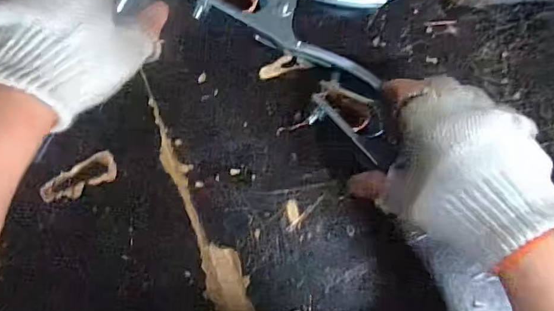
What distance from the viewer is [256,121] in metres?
0.379

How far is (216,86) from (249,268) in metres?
0.148

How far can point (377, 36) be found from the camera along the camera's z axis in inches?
16.13

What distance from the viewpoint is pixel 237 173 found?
0.374 meters

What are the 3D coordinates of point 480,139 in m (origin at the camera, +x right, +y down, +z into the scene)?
(0.127, -0.011, 0.316)

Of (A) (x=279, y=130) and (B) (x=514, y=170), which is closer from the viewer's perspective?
(B) (x=514, y=170)

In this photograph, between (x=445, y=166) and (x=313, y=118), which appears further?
(x=313, y=118)

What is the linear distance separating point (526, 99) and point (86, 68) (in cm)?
37.9

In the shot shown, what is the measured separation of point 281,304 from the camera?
38.0cm

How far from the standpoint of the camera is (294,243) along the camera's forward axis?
15.25 inches

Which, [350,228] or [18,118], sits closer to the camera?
[18,118]

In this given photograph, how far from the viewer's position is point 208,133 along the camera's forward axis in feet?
1.208

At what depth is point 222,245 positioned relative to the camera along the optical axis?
0.371 meters

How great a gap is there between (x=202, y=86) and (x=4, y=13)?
155 millimetres

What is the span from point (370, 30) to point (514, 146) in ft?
0.500

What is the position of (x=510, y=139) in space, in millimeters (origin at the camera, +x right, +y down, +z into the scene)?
(148, -11, 322)

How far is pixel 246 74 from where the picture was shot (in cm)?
37.7

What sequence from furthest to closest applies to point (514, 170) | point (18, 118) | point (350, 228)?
point (350, 228), point (514, 170), point (18, 118)

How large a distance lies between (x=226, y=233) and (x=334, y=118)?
124 millimetres

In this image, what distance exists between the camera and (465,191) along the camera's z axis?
0.303 metres

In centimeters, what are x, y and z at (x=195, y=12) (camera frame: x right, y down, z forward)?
(-6.3, -10.9, 35.0)

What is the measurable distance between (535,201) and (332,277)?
0.161 m

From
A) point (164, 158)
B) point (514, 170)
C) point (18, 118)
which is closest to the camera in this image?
point (18, 118)
